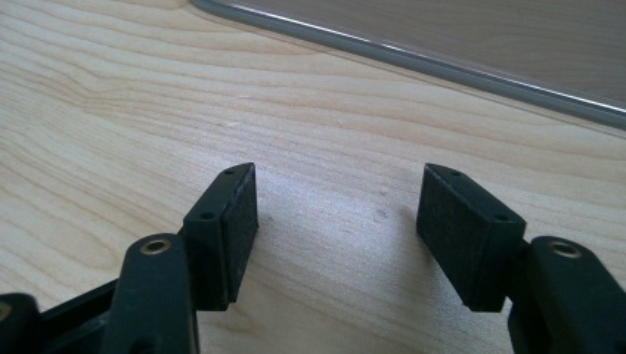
Looking through the camera, the surface at (440, 81) is about 5 inches away.
Along the camera's viewing axis, the surface at (492, 49) is 6 inches out.
Seen from the camera, the surface at (225, 115) lies at a depth of 5 inches.
The real-world distance between the surface at (492, 49) and the surface at (225, 115) is approximately 5 inches.
Measured from the camera, the surface at (338, 78) is 6 inches away.
From the viewpoint of this photo, the surface at (493, 108) is 5 inches away.
